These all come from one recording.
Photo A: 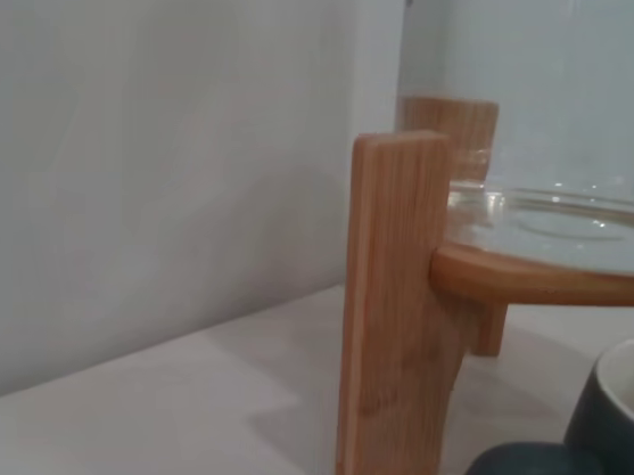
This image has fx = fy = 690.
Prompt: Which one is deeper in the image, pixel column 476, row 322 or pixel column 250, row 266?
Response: pixel column 250, row 266

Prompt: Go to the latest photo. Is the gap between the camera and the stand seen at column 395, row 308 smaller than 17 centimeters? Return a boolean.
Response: false

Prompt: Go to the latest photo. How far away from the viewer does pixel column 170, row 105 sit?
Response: 35.5 centimeters

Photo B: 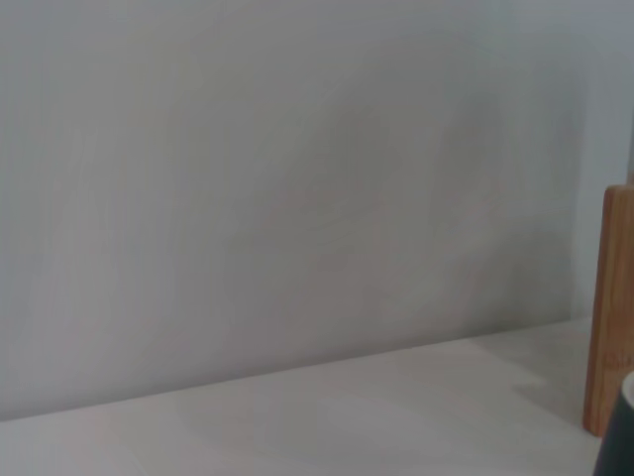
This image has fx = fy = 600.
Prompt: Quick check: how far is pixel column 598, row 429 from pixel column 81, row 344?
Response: 31.1 centimeters

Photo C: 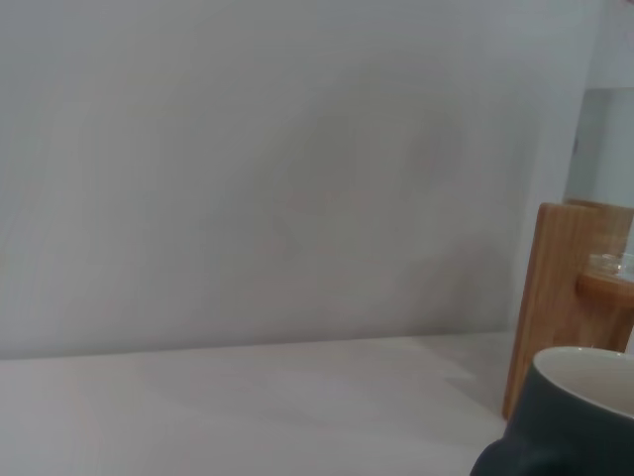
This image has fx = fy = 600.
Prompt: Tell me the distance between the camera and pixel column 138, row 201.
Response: 41.7 centimeters

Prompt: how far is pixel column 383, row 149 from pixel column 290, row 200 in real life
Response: 9.2 centimeters

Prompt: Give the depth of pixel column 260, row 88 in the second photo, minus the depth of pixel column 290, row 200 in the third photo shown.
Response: -7.3 centimeters

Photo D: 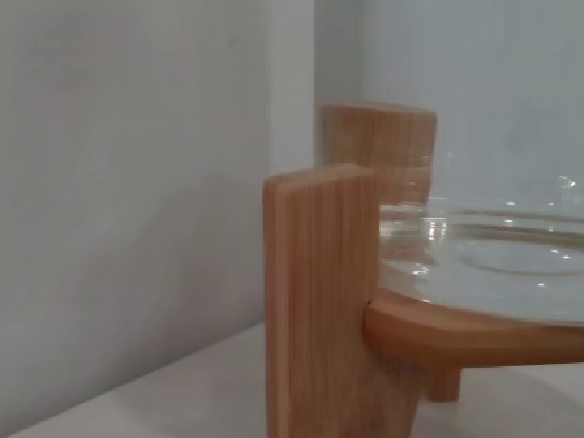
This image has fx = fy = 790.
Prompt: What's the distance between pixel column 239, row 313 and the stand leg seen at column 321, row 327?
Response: 23.3 centimeters

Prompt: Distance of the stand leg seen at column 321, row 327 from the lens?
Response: 23.1 centimeters

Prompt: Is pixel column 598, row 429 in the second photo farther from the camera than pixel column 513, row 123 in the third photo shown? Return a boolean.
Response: false

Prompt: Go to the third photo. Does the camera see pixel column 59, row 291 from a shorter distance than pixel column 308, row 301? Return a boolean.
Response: true

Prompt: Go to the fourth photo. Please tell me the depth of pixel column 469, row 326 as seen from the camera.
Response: 22.5 centimeters

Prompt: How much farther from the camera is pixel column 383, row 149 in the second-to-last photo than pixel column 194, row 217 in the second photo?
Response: 10.2 centimeters

